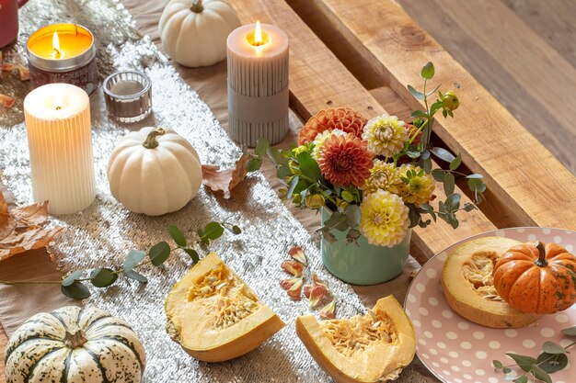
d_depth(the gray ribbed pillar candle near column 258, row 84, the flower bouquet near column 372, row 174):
0.24 meters.
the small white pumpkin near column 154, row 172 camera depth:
1.71 meters.
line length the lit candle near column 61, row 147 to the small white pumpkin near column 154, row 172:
0.11 meters.
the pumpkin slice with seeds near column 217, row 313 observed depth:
1.56 meters.
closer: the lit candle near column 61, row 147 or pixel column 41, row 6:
The lit candle near column 61, row 147.
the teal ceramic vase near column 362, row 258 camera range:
1.65 meters.
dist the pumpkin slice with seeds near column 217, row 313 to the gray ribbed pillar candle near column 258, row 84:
0.36 meters.
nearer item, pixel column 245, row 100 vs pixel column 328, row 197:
Pixel column 328, row 197.
